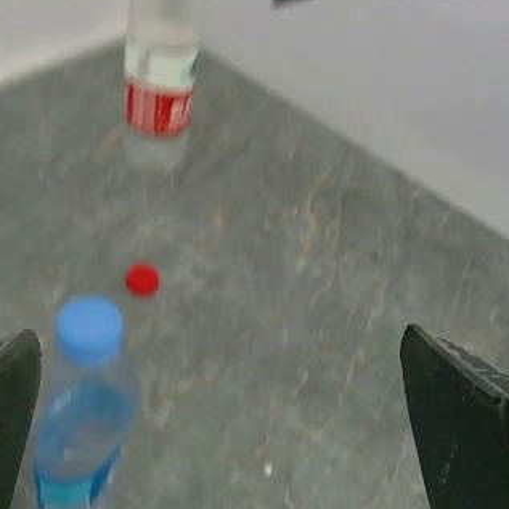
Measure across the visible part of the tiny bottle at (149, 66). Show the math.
Physical size ≈ 5.7 cm
Endpoints: (125, 66), (193, 67)
Apparent size = √((193 - 125)² + (67 - 66)²) = 68 px
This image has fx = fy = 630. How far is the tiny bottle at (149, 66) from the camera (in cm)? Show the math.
Depth = focal length × physical size / apparent size = 630 × 5.7 / 68 = 52.8 cm
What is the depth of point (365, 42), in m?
0.833
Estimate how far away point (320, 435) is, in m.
0.546
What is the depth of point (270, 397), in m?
0.563
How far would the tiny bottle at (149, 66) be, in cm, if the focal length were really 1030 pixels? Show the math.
Depth = focal length × physical size / apparent size = 1030 × 5.7 / 68 = 86.3 cm
